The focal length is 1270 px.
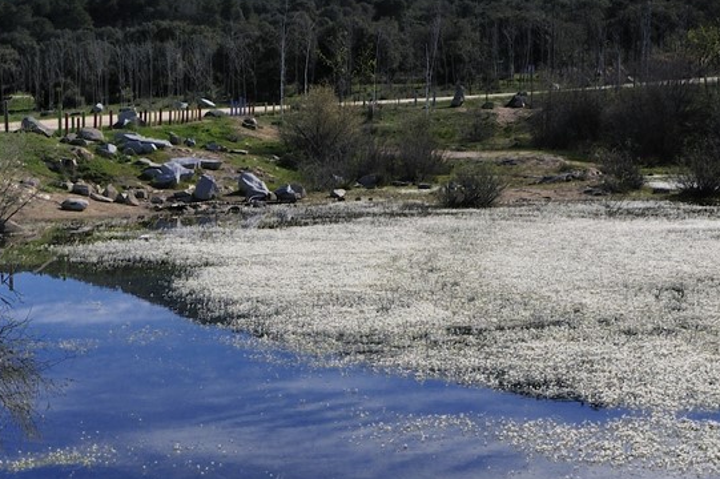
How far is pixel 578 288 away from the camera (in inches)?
1044

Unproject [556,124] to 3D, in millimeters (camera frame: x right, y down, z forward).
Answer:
(10064, -5864, 68061)

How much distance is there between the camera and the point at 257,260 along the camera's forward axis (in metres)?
32.0

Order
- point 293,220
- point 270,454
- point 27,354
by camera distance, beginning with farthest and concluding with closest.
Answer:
point 293,220 > point 27,354 > point 270,454

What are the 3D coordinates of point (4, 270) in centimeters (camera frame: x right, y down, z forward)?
(-829, 70, 2911)

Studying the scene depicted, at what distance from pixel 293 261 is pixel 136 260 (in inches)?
171

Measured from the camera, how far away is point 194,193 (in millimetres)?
49391

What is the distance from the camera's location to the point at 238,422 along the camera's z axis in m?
15.9

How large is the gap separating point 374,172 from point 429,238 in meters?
20.8

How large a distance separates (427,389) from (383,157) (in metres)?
40.6

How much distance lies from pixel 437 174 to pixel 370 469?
44.4 meters

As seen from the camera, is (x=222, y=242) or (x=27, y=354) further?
(x=222, y=242)

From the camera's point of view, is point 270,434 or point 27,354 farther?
point 27,354

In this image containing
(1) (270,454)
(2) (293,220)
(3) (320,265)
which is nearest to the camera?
(1) (270,454)

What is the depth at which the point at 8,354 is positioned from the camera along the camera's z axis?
20.7m

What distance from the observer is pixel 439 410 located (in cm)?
1633

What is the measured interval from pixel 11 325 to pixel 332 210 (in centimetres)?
2369

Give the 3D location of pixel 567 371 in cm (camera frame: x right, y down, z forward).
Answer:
(292, 189, 1835)

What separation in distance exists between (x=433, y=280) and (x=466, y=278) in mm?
746

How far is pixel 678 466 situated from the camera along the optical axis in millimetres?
13668

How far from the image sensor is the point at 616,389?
17194mm

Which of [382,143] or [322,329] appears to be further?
[382,143]

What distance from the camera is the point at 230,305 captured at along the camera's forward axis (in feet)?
82.3
